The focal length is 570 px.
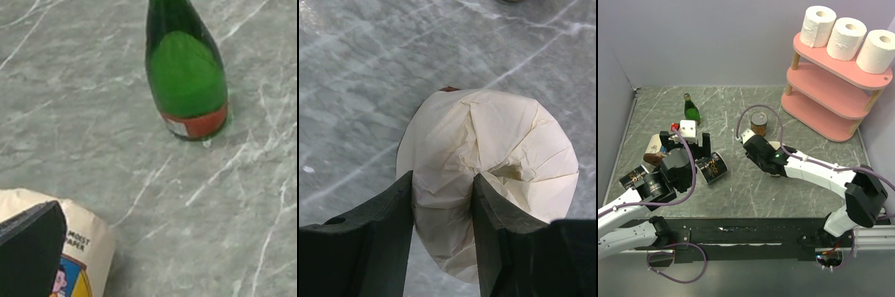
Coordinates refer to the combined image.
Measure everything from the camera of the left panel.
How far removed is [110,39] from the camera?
2.112 ft

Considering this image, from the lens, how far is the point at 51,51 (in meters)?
0.652

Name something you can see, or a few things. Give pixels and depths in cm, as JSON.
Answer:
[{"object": "green bottle", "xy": [182, 49], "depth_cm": 45.5}, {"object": "printed wrapped pack", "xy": [78, 294], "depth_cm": 39.2}]

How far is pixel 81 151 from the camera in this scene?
556mm

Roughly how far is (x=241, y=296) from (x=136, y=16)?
0.357 meters

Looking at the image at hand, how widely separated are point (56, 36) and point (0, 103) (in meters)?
0.104

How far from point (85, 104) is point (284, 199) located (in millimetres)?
231

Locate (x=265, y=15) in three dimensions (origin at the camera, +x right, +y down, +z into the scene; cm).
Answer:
(13.1, -14.8, 61.6)

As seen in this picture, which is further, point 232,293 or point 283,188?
point 283,188

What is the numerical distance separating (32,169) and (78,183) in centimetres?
5.2

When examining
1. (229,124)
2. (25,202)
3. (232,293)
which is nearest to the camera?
(25,202)

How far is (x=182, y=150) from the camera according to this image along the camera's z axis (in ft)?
1.743

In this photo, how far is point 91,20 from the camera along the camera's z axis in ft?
2.193

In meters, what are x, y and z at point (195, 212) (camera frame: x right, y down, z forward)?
(0.042, 0.056, 0.489)

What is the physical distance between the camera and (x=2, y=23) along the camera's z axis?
69.6 cm

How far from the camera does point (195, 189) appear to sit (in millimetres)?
503

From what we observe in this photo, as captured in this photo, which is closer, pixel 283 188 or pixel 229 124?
pixel 283 188

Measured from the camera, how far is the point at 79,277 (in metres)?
0.395
